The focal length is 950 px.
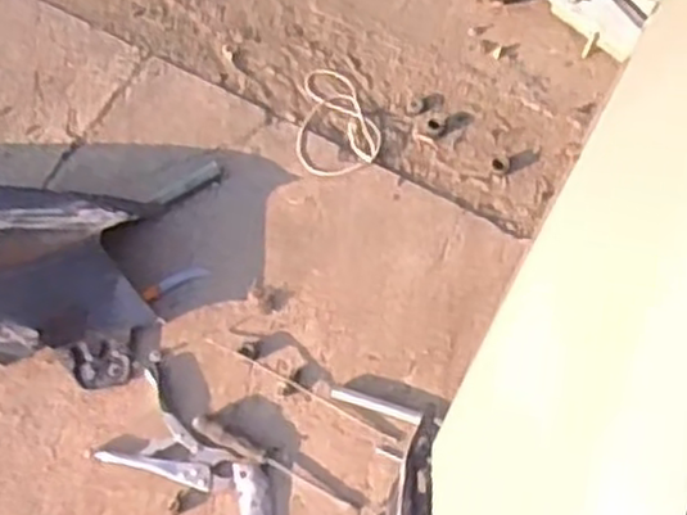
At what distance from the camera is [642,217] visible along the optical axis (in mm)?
563

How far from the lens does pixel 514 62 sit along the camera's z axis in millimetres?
1685

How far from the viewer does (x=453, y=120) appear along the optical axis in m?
1.64

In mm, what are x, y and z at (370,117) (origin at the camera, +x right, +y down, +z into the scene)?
(48, -245, 1649)

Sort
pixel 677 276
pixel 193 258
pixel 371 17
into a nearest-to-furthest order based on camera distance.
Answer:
pixel 677 276, pixel 193 258, pixel 371 17

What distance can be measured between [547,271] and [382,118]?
107.6cm

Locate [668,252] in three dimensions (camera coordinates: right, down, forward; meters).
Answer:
(0.187, -0.003, 0.540)

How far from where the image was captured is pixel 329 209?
1.56 metres

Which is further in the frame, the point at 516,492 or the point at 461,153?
the point at 461,153

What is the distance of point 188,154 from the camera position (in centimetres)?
156.7

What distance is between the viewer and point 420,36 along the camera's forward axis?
171.5cm

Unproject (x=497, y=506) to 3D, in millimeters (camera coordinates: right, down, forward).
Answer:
(95, 152, 585)

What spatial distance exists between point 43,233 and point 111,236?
101 millimetres

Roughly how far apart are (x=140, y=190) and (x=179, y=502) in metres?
0.50

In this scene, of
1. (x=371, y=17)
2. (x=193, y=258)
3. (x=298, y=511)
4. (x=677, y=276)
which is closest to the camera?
(x=677, y=276)

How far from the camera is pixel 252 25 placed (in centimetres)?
173.6

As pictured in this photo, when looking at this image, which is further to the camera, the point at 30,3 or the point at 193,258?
the point at 30,3

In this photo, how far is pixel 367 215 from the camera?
5.112 ft

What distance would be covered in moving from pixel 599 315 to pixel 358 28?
4.141 ft

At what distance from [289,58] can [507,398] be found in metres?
1.20

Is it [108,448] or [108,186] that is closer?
[108,448]

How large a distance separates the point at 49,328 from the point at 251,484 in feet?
1.25

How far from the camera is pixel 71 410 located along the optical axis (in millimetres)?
1435
